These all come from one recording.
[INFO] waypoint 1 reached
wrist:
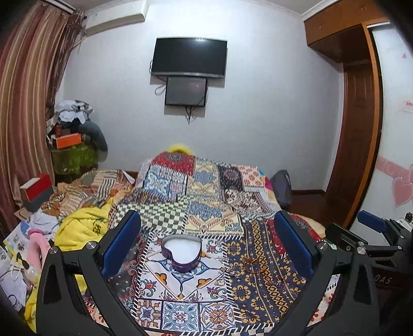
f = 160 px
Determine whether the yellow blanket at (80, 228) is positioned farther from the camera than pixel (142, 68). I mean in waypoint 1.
No.

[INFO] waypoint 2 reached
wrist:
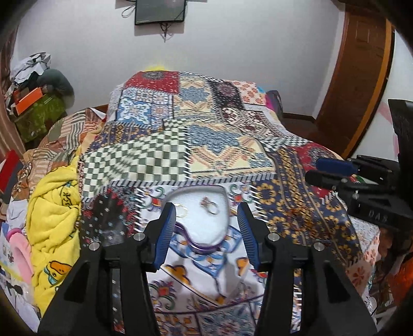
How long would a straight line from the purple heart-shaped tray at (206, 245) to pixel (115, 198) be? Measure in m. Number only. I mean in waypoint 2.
0.16

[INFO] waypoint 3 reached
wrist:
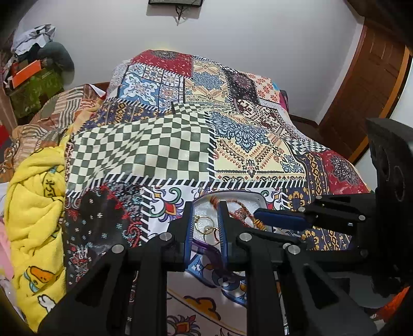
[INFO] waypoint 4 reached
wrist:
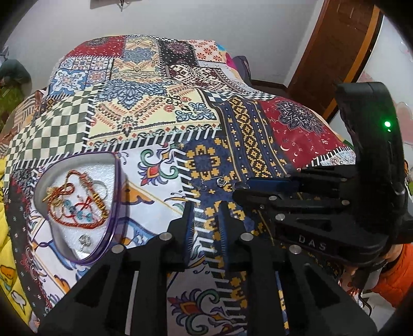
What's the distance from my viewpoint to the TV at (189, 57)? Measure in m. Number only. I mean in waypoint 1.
1.28

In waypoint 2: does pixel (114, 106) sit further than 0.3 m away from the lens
Yes.

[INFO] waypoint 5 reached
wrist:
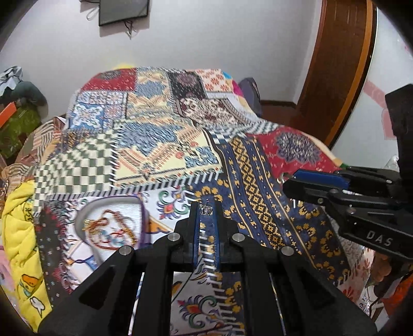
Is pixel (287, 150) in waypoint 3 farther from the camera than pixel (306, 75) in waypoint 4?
No.

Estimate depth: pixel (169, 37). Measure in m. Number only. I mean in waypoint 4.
0.98

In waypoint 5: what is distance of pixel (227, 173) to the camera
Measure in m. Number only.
0.25

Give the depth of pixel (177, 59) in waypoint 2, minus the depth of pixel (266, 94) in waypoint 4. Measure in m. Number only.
0.77

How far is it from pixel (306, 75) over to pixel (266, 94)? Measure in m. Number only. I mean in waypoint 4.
1.77

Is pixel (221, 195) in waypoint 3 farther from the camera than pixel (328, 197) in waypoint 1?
No.

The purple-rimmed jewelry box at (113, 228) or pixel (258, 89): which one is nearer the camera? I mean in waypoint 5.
purple-rimmed jewelry box at (113, 228)

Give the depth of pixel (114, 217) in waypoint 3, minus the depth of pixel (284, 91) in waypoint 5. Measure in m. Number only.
-1.61

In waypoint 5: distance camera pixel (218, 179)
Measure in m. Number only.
0.24

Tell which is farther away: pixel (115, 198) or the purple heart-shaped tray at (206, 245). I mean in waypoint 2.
pixel (115, 198)

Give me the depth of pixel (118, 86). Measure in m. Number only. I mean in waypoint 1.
1.37

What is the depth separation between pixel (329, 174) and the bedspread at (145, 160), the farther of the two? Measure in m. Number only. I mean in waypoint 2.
0.14

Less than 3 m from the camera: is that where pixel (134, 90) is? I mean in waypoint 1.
Yes.

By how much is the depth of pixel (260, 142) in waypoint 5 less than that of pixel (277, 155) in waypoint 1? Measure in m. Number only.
1.45

